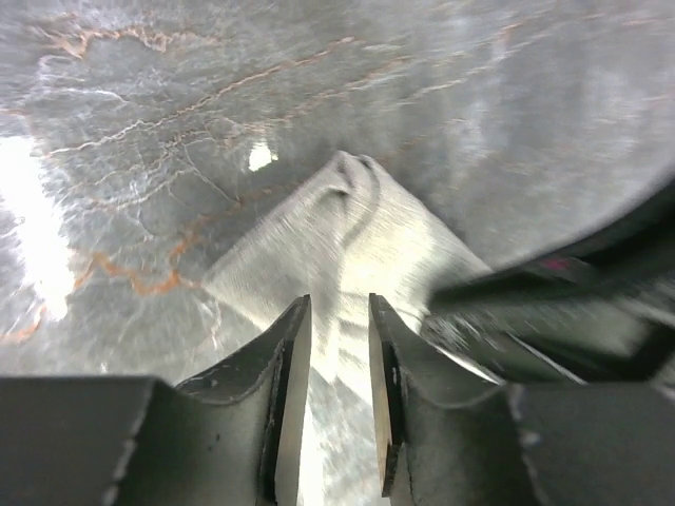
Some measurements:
viewer distance to point [371, 272]:
18.1 cm
point [83, 79] distance from viewpoint:
12.6 cm
point [535, 345] to point [57, 245] dist:
17.1 cm
point [328, 375] farther than point [57, 245] by:
5.9 cm
point [363, 363] depth:
19.9 cm
